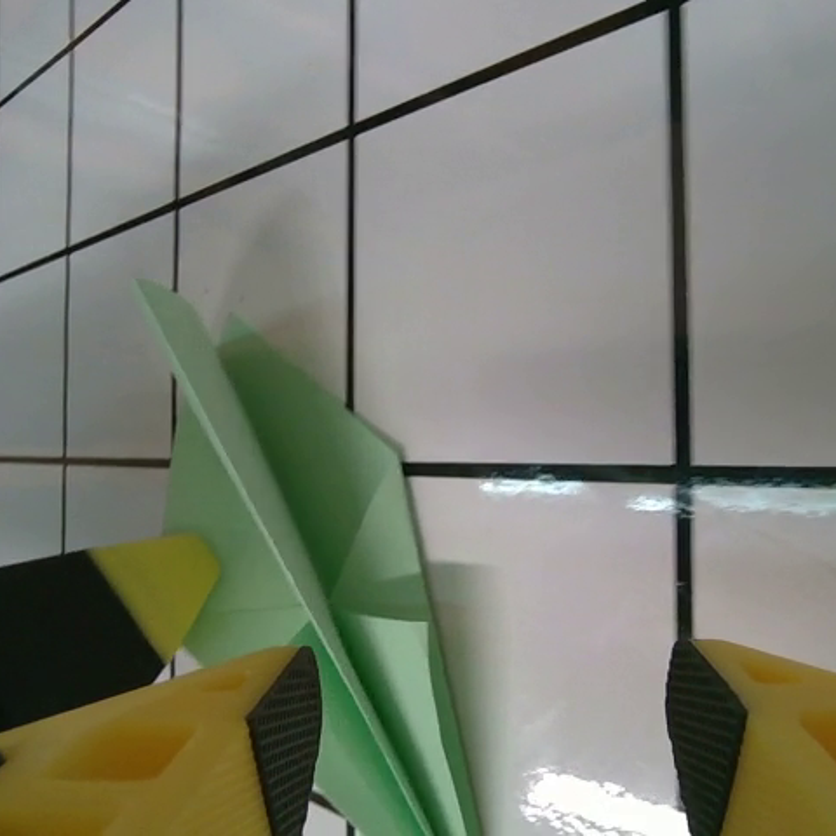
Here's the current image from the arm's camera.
### If the hand keeps moving straight where it points, how far until the fingertips are level with the paper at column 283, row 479? Reply in plain English.
About 11.8 cm along the axis.

### Where does the paper sit laterally compared with the fingertips? Reply in plain English.
6.4 cm to the left to line up with the paper.

